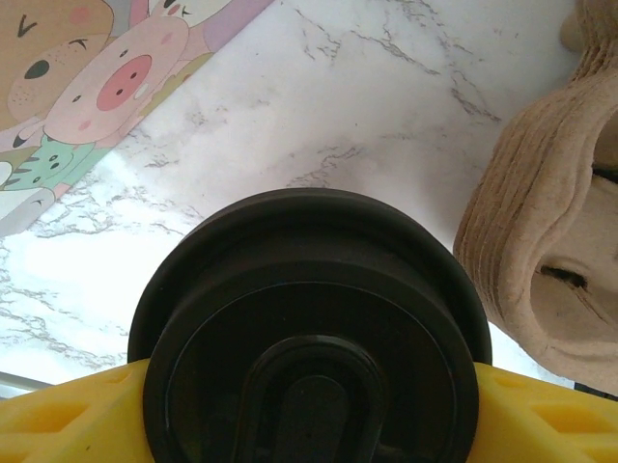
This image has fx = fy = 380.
What's the difference between how far point x=82, y=276 is and how far point x=524, y=207 is from the camera?
Subtracting the depth of point x=524, y=207 from that of point x=82, y=276 gives 8.4 cm.
Find which of point x=141, y=145 and point x=24, y=118 lies farther from the camera.
Checking point x=141, y=145 against point x=24, y=118, the farther from the camera turns out to be point x=141, y=145.
what is distance of point x=296, y=124 to the camera
The image puts point x=296, y=124 at a depth of 18.9 cm.
Does the gap between the lens and point x=440, y=158 exceed 9.3 cm? (yes/no)
Yes
Find the distance between point x=274, y=171 and the camera.
The camera is separated from point x=274, y=171 by 19.3 cm.
